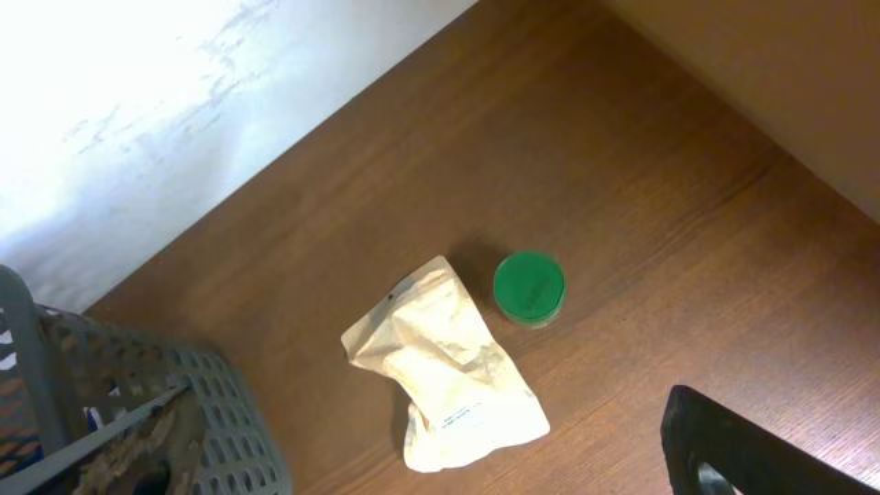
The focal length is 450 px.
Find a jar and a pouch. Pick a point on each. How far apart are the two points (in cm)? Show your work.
Jar: pixel (530, 288), depth ≈ 41.4 cm
Pouch: pixel (447, 371), depth ≈ 44.9 cm
Difference across the image ≈ 11.6 cm
Depth difference = 44.9 − 41.4 = 3.5 cm
Total distance = √(difference across the image² + depth difference²) = √(11.6² + 3.5²) = 12.1 cm
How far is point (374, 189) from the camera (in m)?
0.58
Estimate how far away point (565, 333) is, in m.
0.47
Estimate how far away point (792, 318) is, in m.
0.43
